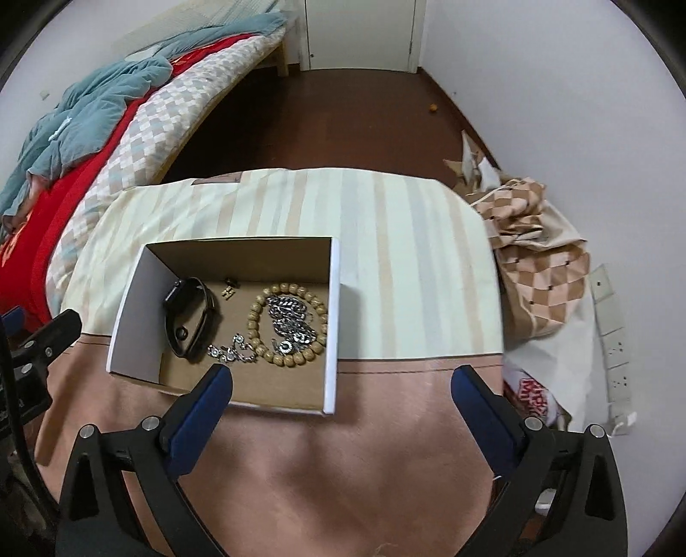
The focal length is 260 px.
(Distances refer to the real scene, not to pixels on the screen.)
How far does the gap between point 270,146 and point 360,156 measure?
1.352ft

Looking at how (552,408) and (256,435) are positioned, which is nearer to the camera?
(256,435)

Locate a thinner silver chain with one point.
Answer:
[232, 354]

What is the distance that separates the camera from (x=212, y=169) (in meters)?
0.981

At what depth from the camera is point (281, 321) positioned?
0.226 metres

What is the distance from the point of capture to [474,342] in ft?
0.720

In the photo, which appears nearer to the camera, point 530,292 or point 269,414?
point 269,414

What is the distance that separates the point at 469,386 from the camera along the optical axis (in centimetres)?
9.2

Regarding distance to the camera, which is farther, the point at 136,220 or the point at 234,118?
the point at 234,118

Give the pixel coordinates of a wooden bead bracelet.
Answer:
(287, 324)

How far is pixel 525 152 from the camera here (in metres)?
0.687

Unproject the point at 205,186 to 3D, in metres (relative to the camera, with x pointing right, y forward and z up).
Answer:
(-0.182, 0.302, 0.140)

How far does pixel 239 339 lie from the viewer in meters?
0.221

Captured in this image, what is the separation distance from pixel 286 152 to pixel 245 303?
99.9 centimetres

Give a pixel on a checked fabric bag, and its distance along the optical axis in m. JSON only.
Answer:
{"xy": [536, 257], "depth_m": 0.521}

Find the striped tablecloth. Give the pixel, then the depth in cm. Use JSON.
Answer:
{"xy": [386, 214], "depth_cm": 27.8}

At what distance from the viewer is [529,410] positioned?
1.438ft

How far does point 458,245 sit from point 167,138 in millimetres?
613

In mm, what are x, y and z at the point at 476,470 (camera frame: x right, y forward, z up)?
(119, 170, -158)

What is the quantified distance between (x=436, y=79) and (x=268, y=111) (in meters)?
1.156

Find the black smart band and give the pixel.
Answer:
(191, 317)

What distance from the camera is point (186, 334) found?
0.221m

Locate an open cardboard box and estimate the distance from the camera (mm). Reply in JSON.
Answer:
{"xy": [330, 326], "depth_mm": 156}
